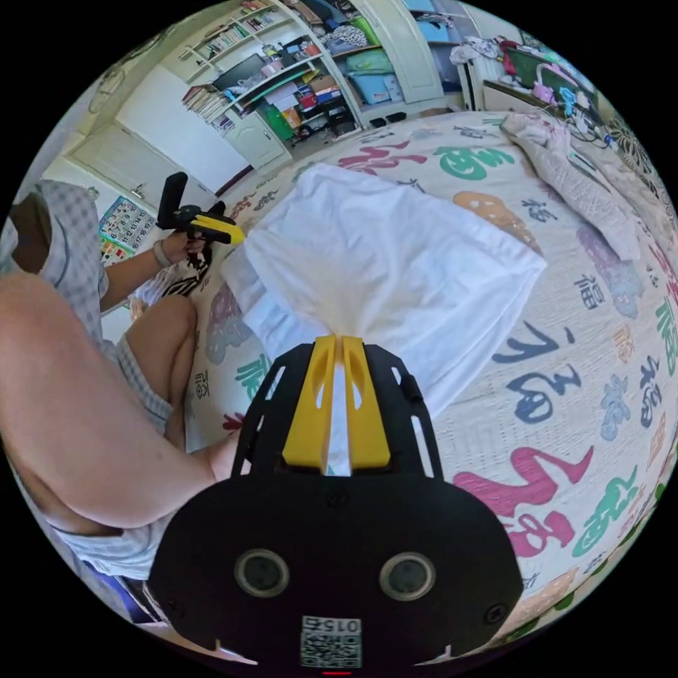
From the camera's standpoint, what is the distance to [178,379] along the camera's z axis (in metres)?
0.379

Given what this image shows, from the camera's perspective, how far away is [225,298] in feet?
1.272

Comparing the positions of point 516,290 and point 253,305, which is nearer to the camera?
point 516,290

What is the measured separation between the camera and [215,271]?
0.451m

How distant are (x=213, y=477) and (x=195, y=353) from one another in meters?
0.286

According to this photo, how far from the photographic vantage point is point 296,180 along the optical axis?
1.414 feet

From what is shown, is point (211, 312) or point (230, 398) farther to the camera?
point (211, 312)

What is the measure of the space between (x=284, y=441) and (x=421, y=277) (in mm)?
226

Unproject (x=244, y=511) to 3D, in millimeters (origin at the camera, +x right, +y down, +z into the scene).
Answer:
(-25, 46, 38)

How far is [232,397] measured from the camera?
32.4 cm

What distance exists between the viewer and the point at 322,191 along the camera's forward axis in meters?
0.331

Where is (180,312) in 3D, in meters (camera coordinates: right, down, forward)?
(-0.388, -0.066, 0.402)

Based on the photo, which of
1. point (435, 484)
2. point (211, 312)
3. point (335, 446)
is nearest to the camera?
point (435, 484)

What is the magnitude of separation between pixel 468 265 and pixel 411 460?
0.228m

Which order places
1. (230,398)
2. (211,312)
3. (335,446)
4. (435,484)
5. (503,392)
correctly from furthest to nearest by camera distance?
(211,312), (230,398), (335,446), (503,392), (435,484)

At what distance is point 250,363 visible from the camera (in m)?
0.311

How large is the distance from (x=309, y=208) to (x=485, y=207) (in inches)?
12.18

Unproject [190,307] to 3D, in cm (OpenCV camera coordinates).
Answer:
(-38.6, -8.4, 43.4)

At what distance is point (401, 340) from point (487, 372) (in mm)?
99

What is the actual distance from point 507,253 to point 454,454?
24.2 centimetres

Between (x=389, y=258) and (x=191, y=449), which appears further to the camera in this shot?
(x=191, y=449)

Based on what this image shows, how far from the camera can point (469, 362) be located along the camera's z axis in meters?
0.179

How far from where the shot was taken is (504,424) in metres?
0.147
